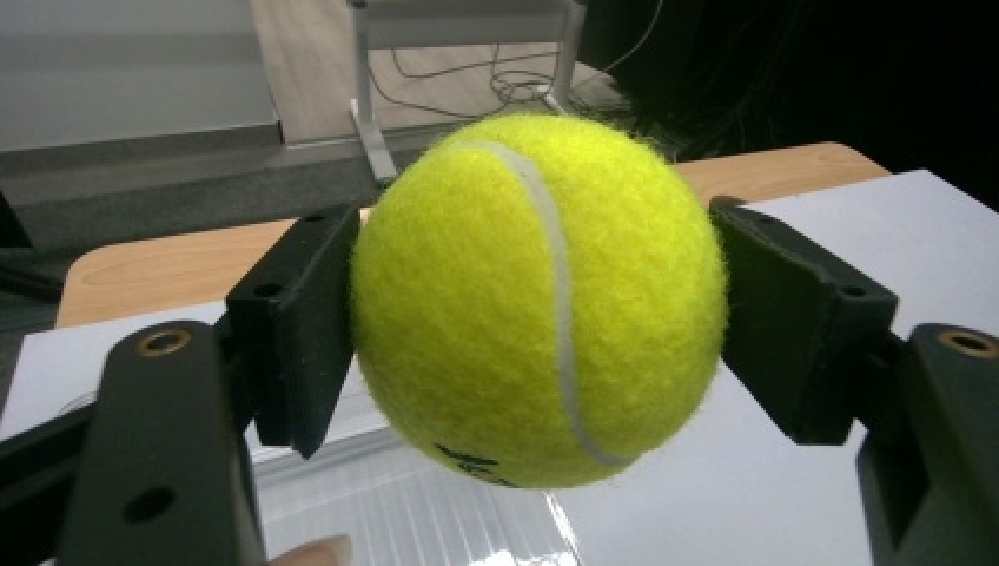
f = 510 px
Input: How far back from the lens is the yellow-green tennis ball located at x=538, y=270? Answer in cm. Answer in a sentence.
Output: Along the camera's viewing axis, the yellow-green tennis ball located at x=538, y=270 is 7.5 cm out.
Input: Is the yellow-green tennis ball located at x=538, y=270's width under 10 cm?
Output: yes
